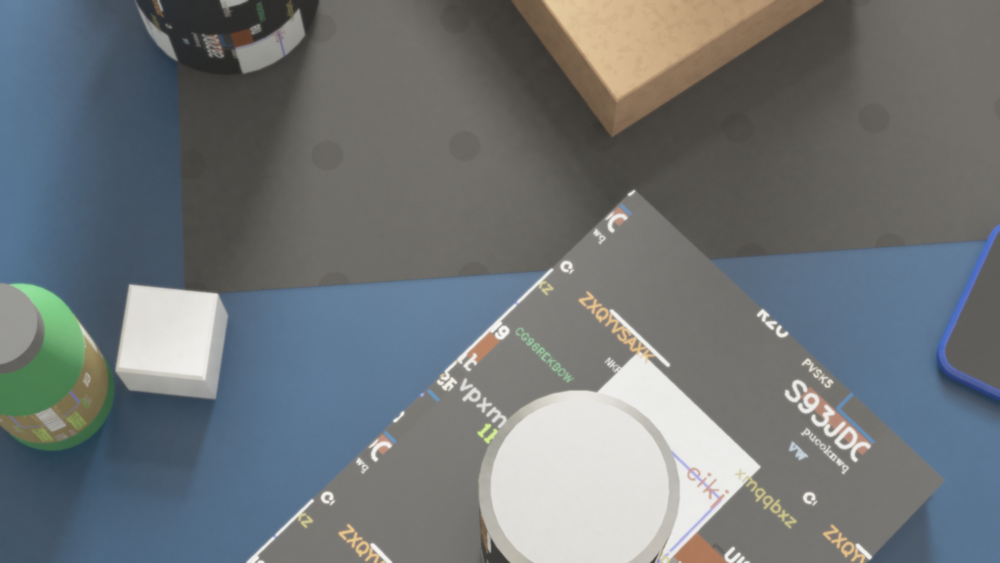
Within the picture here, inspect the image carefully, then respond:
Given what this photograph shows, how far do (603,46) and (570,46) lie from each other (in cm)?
1.5

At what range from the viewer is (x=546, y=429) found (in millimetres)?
706

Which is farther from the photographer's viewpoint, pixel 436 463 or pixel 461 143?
pixel 461 143

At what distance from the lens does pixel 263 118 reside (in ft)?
2.934

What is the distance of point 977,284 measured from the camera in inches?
34.08

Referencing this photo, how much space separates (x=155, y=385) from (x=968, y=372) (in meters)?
0.321

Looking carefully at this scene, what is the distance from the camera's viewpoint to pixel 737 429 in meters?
0.831

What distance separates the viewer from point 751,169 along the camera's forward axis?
88.8 centimetres

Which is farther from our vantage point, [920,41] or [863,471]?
[920,41]

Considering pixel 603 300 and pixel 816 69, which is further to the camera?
pixel 816 69

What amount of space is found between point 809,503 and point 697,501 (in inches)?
1.68

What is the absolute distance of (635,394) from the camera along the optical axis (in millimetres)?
835

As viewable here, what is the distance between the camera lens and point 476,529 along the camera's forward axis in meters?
0.820

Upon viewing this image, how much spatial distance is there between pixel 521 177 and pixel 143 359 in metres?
0.173

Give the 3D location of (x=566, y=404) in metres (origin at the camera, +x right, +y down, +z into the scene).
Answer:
(0.022, 0.040, 0.709)

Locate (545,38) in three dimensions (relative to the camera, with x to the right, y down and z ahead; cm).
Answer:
(1.9, -10.1, 89.5)

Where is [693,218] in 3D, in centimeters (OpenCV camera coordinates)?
(7.9, -2.6, 88.2)

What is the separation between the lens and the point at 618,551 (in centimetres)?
69.5

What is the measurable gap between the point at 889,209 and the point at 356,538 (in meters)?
0.257

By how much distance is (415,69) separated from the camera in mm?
900

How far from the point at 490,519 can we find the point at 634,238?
0.615 feet
